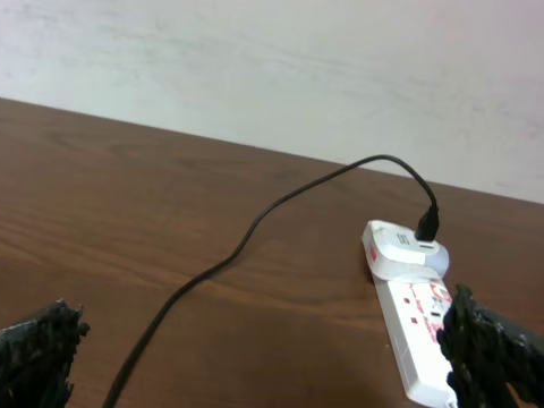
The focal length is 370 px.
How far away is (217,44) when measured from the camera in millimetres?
535

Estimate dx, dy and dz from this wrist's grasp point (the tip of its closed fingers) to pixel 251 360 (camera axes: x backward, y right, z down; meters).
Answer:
(-0.174, -0.010, 0.081)

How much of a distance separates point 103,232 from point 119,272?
0.204 feet

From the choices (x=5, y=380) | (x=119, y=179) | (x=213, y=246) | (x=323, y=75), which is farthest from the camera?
(x=323, y=75)

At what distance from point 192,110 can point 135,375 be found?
43.8cm

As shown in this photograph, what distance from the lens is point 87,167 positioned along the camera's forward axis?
46.4 centimetres

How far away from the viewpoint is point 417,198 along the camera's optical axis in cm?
53.3

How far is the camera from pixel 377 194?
0.53 m

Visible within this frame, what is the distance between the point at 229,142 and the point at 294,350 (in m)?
0.40

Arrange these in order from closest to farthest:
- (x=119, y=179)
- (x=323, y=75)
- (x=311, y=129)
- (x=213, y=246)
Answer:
(x=213, y=246), (x=119, y=179), (x=323, y=75), (x=311, y=129)

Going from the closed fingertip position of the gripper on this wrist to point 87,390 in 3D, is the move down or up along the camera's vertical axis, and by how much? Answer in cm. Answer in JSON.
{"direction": "down", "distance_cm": 8.5}

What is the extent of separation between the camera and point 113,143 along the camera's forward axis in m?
0.53

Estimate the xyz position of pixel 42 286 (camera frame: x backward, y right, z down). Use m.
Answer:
(-0.292, -0.189, 0.068)

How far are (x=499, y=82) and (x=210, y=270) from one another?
0.50m

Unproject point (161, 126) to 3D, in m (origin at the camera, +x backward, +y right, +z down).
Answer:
(-0.604, -0.185, -0.129)

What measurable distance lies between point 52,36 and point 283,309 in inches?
21.05

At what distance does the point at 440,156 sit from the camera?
2.010 feet

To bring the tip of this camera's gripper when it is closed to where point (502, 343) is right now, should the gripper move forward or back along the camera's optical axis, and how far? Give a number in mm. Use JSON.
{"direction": "back", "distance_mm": 21}

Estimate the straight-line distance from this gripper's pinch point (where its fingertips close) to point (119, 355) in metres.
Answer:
0.20

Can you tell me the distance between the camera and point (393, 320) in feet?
1.03

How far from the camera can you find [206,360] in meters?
0.26

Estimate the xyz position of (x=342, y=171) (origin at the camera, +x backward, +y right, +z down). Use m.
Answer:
(-0.555, 0.105, -0.048)

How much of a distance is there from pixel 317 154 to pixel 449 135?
0.21 meters

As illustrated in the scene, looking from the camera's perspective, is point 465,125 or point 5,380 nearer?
point 5,380

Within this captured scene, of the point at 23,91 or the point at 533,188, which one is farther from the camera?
the point at 533,188

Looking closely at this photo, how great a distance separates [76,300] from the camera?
11.23 inches

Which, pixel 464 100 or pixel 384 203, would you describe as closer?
pixel 384 203
